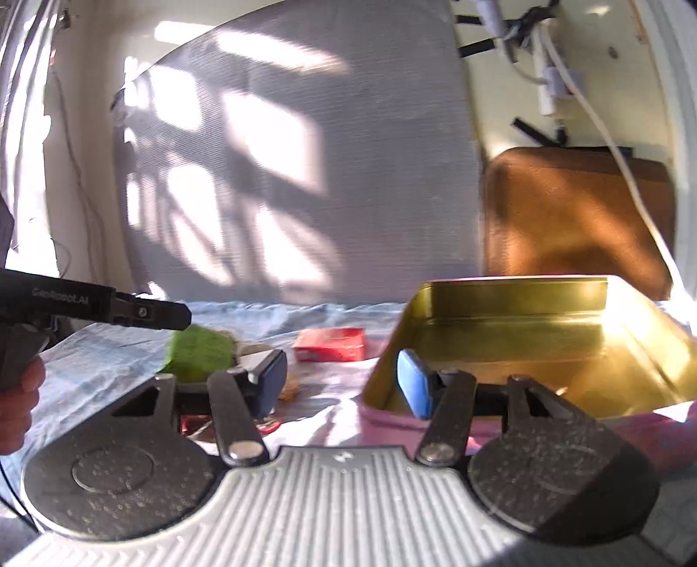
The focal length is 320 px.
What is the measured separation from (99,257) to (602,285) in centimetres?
109.3

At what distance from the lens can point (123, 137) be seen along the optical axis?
589 millimetres

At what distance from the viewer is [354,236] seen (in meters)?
0.506

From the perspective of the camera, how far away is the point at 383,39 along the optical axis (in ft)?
1.305

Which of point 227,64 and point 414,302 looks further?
point 227,64

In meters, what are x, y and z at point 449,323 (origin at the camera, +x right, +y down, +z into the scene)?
(0.160, 0.065, 0.453)

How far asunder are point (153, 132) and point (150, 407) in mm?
694

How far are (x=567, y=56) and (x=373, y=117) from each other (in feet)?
1.133

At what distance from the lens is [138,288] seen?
0.702 meters

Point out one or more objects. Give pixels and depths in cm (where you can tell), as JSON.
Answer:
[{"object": "brown woven cushion", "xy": [575, 218], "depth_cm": 36.9}, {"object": "red box", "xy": [331, 345], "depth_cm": 39.8}, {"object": "grey screen", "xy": [305, 175], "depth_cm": 49.9}, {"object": "green packet", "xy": [198, 353], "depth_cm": 33.1}, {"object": "white cable", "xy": [619, 162]}]

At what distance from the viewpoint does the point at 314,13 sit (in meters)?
0.405

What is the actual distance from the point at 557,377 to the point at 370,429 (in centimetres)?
24.8

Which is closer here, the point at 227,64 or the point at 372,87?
the point at 372,87

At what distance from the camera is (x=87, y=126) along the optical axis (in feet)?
2.002

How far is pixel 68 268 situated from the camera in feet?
2.107

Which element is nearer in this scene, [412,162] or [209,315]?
[412,162]

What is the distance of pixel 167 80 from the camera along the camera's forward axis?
512 mm

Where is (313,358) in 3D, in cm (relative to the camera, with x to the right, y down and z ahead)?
(-3.3, 9.9, 39.9)
